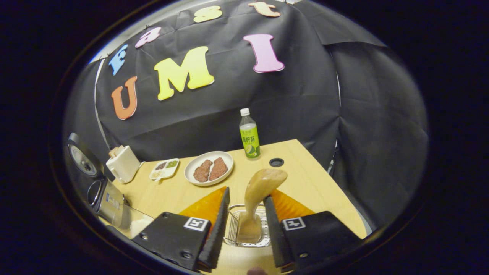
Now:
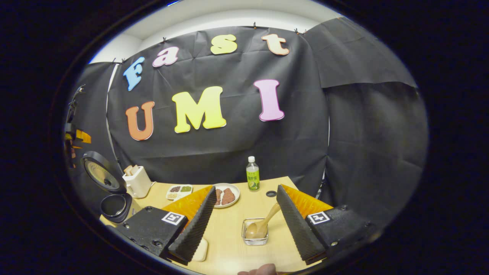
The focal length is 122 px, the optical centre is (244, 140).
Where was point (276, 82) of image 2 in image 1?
[269, 36]
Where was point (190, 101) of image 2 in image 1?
[173, 65]
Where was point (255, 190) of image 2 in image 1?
[254, 157]
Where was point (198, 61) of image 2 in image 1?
[180, 31]
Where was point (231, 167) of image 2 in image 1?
[225, 131]
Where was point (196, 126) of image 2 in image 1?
[180, 89]
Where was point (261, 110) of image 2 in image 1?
[255, 62]
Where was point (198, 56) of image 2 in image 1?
[180, 27]
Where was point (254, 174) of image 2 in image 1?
[250, 133]
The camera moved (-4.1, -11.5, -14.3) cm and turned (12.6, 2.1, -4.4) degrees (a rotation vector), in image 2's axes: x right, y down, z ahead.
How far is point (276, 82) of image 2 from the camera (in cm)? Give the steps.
Match in image 1: (269, 36)
Lens distortion: too large to triangulate
Depth ≈ 72.1 cm
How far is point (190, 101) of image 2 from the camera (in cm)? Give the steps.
Match in image 1: (173, 65)
Lens distortion: too large to triangulate
Depth ≈ 70.3 cm
